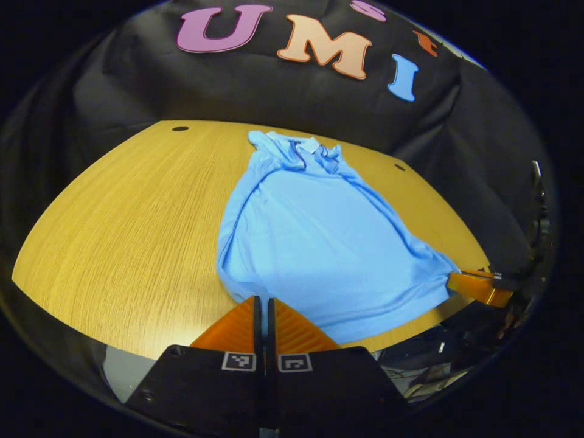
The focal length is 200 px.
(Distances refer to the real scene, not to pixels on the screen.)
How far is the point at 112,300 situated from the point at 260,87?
0.719 meters

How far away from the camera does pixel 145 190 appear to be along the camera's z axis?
23.9 cm

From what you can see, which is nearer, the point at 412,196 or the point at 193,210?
the point at 193,210

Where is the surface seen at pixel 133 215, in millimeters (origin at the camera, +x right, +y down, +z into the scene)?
(-212, -7, 198)

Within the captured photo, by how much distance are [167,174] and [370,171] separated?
50.6cm

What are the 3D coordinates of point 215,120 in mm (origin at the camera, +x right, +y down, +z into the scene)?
(-265, -411, 578)

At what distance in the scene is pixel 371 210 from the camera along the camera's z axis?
33.9 centimetres

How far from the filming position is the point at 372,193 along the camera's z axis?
37.5 cm

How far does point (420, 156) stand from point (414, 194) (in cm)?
49.1

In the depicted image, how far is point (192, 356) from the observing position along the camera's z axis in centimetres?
5.6

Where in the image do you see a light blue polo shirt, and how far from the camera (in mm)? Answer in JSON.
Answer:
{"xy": [316, 243], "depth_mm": 246}

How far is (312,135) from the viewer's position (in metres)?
0.676

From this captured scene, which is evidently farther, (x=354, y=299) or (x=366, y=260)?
(x=366, y=260)

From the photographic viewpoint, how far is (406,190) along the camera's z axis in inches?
19.59

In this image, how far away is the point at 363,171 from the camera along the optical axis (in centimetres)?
50.4

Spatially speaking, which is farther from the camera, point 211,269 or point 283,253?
point 283,253

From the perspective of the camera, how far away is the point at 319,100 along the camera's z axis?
0.567m

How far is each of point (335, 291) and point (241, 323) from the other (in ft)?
0.422

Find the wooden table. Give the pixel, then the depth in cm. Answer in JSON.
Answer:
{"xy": [121, 243], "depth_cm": 16.2}
